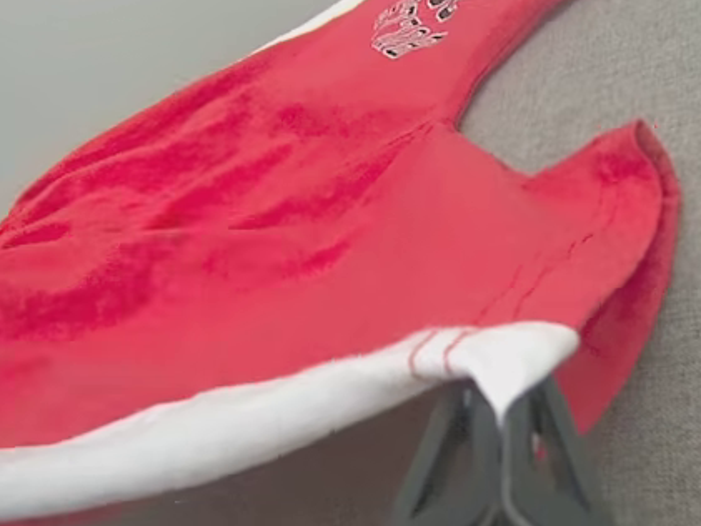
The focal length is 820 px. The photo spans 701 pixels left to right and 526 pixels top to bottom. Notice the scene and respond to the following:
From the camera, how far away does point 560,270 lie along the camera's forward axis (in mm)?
200

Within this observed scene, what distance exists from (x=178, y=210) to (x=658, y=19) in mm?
193

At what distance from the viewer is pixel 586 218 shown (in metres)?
0.21

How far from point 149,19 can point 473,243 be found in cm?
75.8

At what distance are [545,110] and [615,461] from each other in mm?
143

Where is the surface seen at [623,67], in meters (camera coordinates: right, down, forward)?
(0.091, -0.066, 0.266)

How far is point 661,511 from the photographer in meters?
0.16

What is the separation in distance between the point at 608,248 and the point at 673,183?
3.0 centimetres

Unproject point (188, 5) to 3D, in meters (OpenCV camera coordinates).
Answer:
(-0.159, -0.258, 0.878)

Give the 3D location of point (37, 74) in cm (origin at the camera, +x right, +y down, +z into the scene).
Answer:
(-34.7, -21.1, 100.4)

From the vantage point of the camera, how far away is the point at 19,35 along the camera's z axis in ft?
3.18

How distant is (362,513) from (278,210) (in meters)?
0.13

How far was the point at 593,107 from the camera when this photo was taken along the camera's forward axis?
0.26 metres

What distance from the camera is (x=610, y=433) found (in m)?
0.18

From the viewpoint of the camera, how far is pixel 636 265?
0.19 metres

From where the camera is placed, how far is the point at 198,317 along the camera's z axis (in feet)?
0.89

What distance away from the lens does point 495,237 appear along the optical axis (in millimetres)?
221
